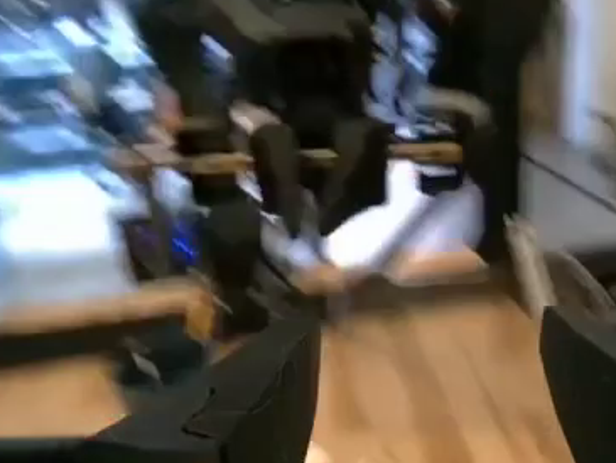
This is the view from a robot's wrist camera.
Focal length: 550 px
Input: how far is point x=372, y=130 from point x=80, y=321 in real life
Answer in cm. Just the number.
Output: 63.4
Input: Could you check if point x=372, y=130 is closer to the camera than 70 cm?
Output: yes
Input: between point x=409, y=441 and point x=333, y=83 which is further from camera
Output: point x=409, y=441
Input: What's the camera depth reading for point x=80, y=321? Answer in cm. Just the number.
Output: 81.1
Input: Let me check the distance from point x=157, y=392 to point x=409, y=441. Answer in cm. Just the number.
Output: 22.9
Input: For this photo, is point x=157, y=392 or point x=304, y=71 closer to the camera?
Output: point x=304, y=71
